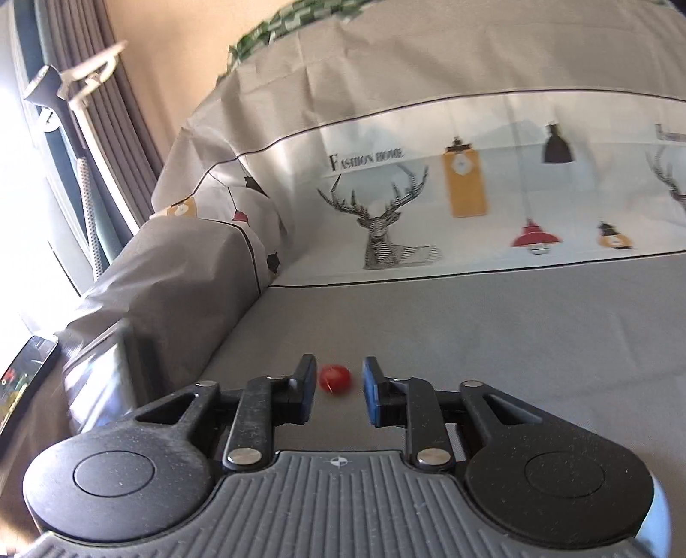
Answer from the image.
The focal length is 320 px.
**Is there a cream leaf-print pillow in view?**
No.

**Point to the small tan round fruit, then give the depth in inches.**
This image doesn't seem to have a small tan round fruit in it.

